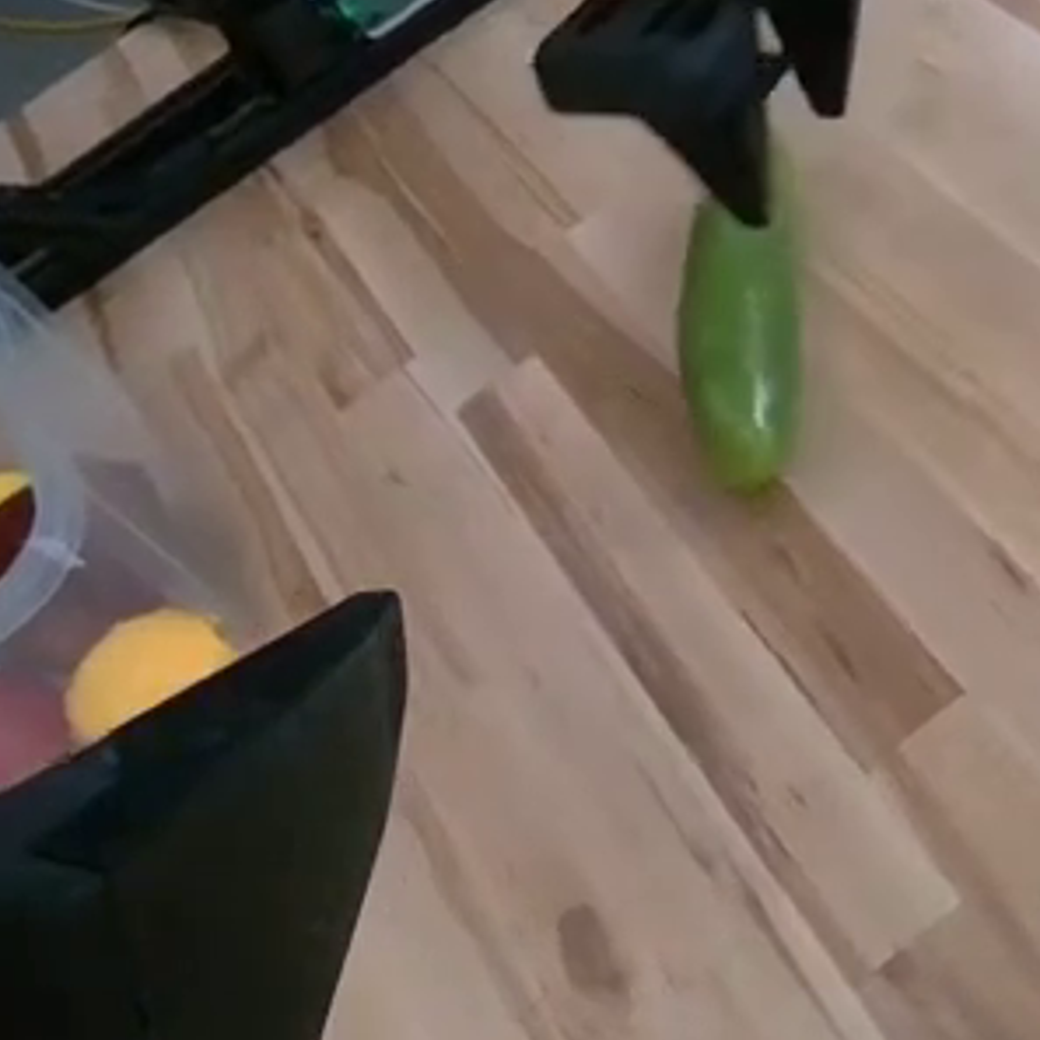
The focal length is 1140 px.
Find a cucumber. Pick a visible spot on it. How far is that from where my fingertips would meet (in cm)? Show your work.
Where the fingertips would meet: at (761, 638), depth ≈ 10.9 cm
Cucumber: at (733, 355), depth ≈ 41.8 cm
Ahead = object depth - fingertip depth = 41.8 - 10.9 = 30.9 cm
Right of the fingertips ≈ 2.0 cm
Down from the fingertips ≈ -5.1 cm
Straight-line distance = √(ahead² + right² + down²) = √(30.9² + 2.0² + (-5.1)²) = 31.4 cm
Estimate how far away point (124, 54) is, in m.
0.708
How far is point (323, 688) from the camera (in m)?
0.085
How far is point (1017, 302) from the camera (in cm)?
44.7
